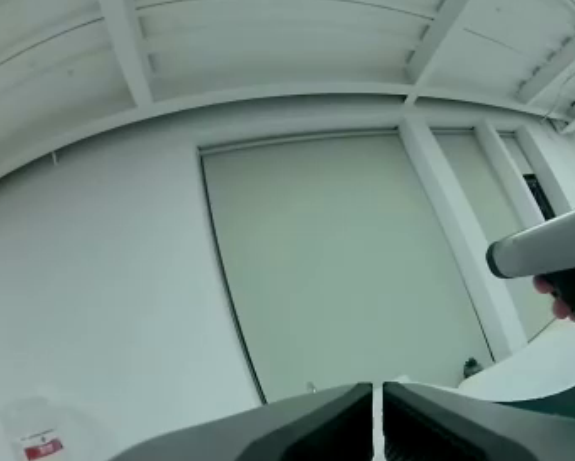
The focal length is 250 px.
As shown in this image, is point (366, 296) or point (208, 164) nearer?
point (366, 296)

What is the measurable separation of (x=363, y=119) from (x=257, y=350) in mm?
1757

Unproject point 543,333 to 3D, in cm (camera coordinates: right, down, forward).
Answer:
(191.1, 77.8, 118.5)

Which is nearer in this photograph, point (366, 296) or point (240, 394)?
point (240, 394)

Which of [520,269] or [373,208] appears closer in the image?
[520,269]

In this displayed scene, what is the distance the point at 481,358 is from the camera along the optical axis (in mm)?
1258

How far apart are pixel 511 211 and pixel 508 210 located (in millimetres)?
51

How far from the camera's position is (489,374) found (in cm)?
96.1

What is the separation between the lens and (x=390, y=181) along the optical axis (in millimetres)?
1800

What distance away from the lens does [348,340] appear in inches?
52.59

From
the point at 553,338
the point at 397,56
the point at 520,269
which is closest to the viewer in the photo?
the point at 520,269

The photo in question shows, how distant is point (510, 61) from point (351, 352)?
3.026 meters

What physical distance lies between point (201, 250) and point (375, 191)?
1.187 meters

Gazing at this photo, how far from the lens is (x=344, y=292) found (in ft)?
4.756

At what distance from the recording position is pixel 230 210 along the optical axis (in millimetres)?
1647

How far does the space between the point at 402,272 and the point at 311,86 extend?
4.583 ft

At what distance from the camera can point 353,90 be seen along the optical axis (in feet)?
5.706

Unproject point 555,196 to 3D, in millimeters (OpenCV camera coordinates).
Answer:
(2942, -515, 1847)

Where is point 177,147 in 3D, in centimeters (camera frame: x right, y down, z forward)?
(-69.0, -50.7, 162.6)

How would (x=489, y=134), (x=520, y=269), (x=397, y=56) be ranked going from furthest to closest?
(x=489, y=134), (x=397, y=56), (x=520, y=269)

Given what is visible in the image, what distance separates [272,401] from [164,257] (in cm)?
91.6

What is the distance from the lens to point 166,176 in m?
1.541

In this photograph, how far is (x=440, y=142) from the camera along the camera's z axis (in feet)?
6.654
